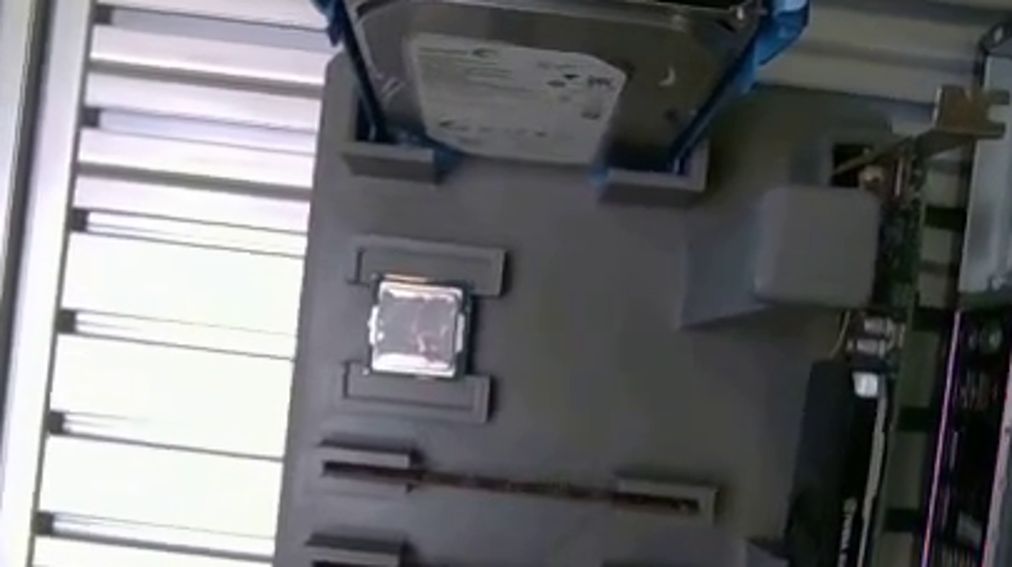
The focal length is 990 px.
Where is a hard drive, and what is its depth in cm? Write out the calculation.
Location: (530, 41)
Edges: (322, 12), (755, 71)
Span in pixels = √((755 - 322)² + (71 - 12)²) = 437 px
Actual span ≈ 11.0 cm
Depth = focal length · actual span / span in pixels = 990 · 11.0 / 437 = 24.9 cm
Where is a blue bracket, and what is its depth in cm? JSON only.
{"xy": [785, 21], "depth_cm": 22.1}
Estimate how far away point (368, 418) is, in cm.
36.7
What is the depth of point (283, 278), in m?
0.378
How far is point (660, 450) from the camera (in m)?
0.372
